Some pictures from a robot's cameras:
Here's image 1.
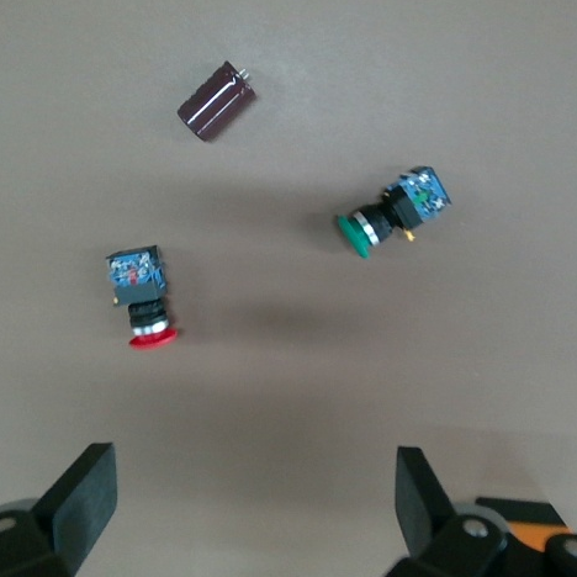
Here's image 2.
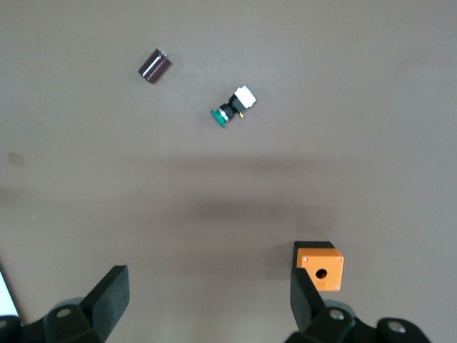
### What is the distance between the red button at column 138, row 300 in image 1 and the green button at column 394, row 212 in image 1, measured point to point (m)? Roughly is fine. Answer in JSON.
{"value_m": 0.21}

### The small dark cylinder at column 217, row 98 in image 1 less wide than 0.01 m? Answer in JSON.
{"value": false}

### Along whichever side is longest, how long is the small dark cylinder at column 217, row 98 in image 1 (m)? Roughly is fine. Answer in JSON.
{"value_m": 0.06}

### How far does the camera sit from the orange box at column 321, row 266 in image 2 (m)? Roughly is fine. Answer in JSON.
{"value_m": 0.51}

